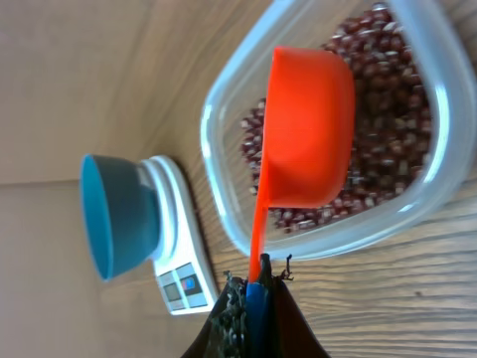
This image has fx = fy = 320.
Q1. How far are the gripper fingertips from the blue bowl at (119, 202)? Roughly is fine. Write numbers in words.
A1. thirty centimetres

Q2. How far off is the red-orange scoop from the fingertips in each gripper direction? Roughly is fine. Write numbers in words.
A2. right by one centimetre, up by five centimetres, forward by three centimetres

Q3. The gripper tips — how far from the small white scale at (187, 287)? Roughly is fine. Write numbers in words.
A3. thirty-five centimetres

